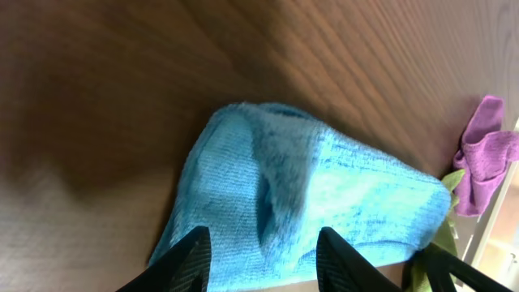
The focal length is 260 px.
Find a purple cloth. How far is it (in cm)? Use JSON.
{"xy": [489, 149], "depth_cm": 40.0}
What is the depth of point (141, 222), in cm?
11.4
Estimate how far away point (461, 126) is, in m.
0.397
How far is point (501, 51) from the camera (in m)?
0.430
